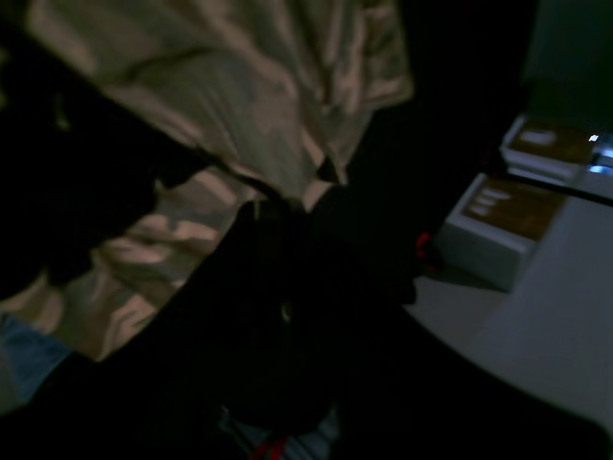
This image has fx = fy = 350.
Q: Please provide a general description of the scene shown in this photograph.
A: The photograph shows crumpled, light-coloured fabric with a striped or patterned appearance lying beside very dark areas. On the right, two white box-like objects with brown faces rest on a pale surface. Small areas of blue material and touches of red are also visible.
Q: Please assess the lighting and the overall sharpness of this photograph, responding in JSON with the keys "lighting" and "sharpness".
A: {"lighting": "very dim", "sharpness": "somewhat blurry"}
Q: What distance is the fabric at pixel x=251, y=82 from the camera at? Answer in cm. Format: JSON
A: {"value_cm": 19.9}
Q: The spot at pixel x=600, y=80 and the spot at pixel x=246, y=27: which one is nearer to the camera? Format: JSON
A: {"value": "spot at pixel x=246, y=27"}
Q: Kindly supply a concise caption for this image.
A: Crumpled fabric near white and brown boxes
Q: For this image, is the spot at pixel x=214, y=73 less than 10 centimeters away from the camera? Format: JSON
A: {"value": false}
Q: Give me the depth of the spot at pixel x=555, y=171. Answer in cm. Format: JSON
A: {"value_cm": 142.9}
